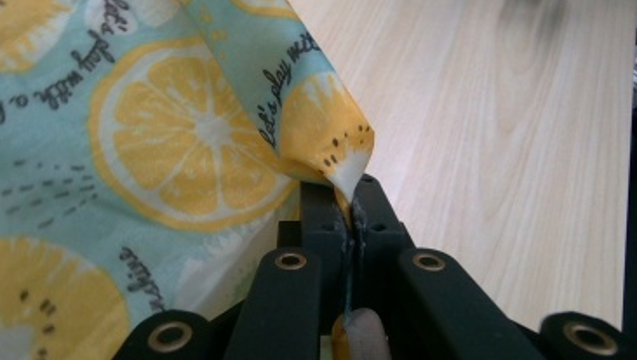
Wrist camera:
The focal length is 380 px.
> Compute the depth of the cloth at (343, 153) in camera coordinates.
Looks like 3.8 inches.
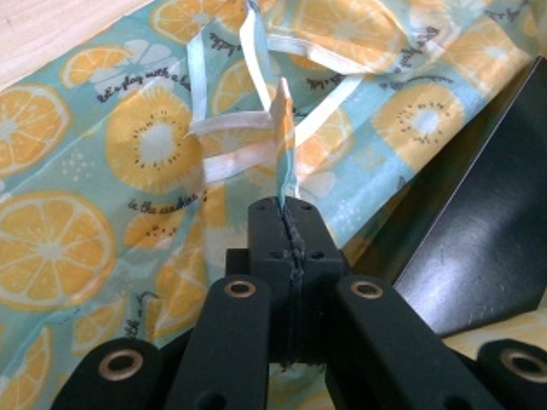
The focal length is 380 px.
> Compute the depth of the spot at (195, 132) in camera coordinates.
Looks like 6.6 inches.
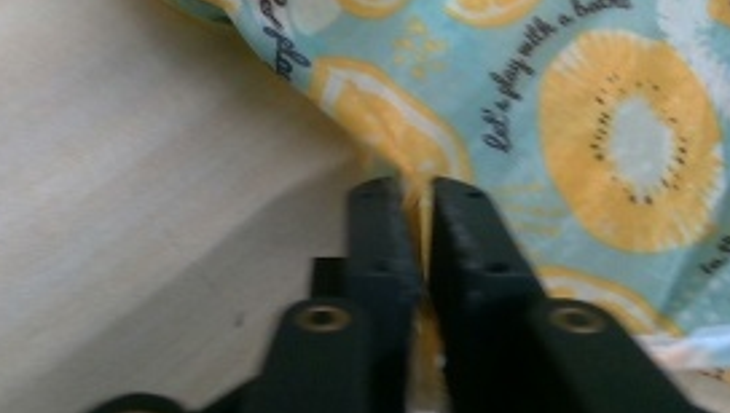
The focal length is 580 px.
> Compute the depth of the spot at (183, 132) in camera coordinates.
Looks like 4.8 inches.
